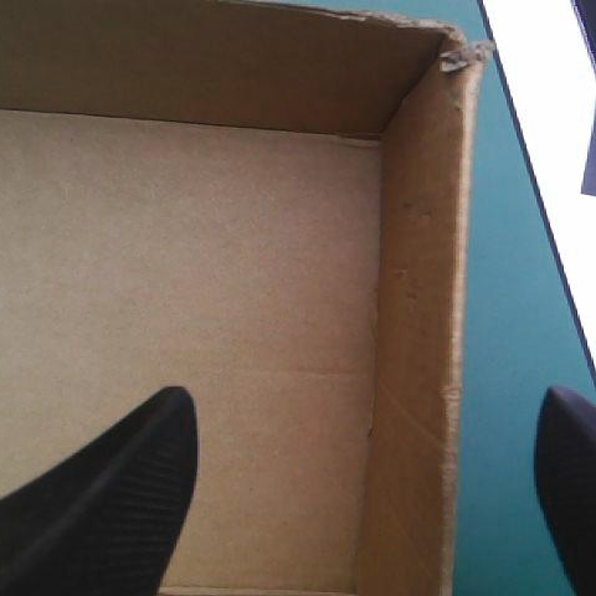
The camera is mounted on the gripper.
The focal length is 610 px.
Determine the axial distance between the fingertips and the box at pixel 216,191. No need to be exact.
Approx. 0.13 m.
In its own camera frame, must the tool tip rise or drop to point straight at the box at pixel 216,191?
Up.
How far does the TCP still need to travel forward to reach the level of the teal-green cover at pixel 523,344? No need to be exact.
Approx. 0.12 m.
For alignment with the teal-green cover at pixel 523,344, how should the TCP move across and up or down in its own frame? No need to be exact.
0.07 m to the right / 0.04 m down.
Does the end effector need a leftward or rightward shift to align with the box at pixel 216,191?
Left.
